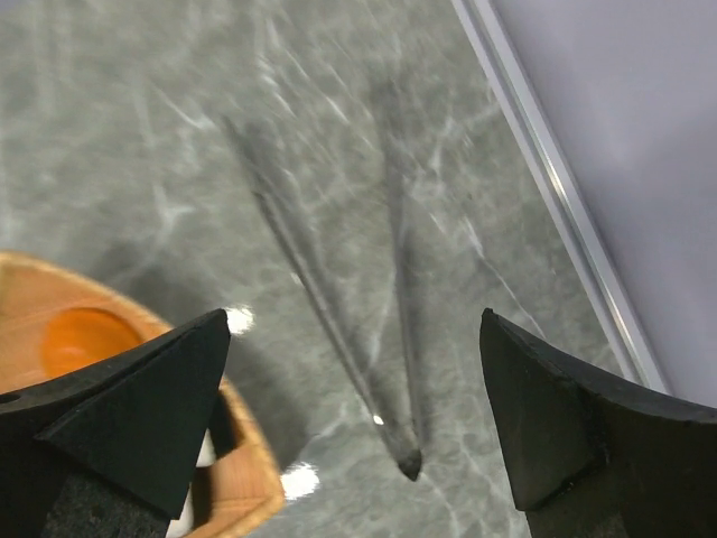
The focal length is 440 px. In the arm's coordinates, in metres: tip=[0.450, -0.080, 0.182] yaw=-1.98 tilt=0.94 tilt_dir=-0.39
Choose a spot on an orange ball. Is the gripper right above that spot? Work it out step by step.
Orange ball: pixel (83, 336)
Where the gripper would land: (366, 308)
Offset right in the image ~ -0.173 m
Offset up in the image ~ -0.017 m
Image right, in the arm's axes = (cos(yaw), sin(yaw)) = (cos(-1.98), sin(-1.98)) = (-0.398, -0.917)
Image up, in the arm's axes = (-sin(yaw), cos(yaw)) = (0.917, -0.398)
Move = offset right * image right + offset up * image up = -0.173 * (-0.398, -0.917) + (-0.017) * (0.917, -0.398) = (0.053, 0.165) m
Target = tip + move = (0.450, -0.080) + (0.053, 0.165) = (0.503, 0.085) m
Length of the move = sqrt(0.053**2 + 0.165**2) = 0.173 m
Lined up (within 0.02 m)? 0.173 >= 0.02, so no
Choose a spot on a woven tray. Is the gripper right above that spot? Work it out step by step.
Woven tray: pixel (38, 290)
Where the gripper would land: (366, 308)
Offset right in the image ~ -0.200 m
Offset up in the image ~ 0.010 m
Image right, in the arm's axes = (cos(yaw), sin(yaw)) = (cos(-1.98), sin(-1.98)) = (-0.398, -0.917)
Image up, in the arm's axes = (-sin(yaw), cos(yaw)) = (0.917, -0.398)
Move = offset right * image right + offset up * image up = -0.200 * (-0.398, -0.917) + 0.010 * (0.917, -0.398) = (0.089, 0.179) m
Target = tip + move = (0.450, -0.080) + (0.089, 0.179) = (0.539, 0.099) m
Length of the move = sqrt(0.089**2 + 0.179**2) = 0.200 m
Lined up (within 0.02 m)? 0.200 >= 0.02, so no
